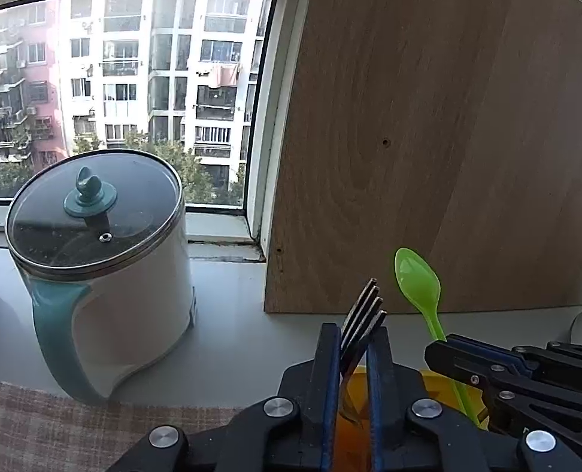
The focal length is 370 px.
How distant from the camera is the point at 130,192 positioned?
294 millimetres

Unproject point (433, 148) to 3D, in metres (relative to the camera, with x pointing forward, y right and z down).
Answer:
(0.314, 0.129, -0.082)

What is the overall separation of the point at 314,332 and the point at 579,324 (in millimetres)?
356

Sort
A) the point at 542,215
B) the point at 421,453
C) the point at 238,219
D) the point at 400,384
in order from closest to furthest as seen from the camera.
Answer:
the point at 421,453 → the point at 400,384 → the point at 542,215 → the point at 238,219

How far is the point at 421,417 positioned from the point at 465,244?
352mm

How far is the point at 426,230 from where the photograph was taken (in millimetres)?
362

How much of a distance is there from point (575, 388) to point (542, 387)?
0.143ft

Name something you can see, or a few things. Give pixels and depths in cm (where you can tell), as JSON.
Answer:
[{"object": "glass lid", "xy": [141, 216]}, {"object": "wooden board", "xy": [472, 151], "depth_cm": 31.7}]

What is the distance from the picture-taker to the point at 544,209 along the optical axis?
14.17 inches

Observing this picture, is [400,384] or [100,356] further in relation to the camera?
[100,356]

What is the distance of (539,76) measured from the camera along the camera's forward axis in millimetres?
275

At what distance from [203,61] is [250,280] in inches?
10.18

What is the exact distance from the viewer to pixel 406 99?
0.947 ft

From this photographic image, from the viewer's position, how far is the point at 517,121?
0.987 feet

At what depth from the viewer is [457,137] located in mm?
309

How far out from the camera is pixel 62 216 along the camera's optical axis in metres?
0.259

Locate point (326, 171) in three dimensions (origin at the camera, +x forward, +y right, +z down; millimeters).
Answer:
(322, 31, -57)

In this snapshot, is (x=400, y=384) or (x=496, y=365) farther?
(x=496, y=365)
